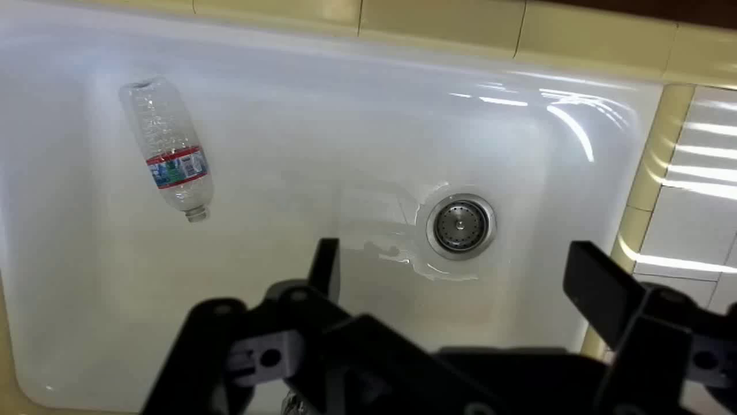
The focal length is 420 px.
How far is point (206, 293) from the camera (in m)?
0.69
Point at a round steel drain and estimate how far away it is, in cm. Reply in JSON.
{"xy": [462, 225], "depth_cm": 67.3}
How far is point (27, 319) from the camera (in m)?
0.60
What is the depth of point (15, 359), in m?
0.60
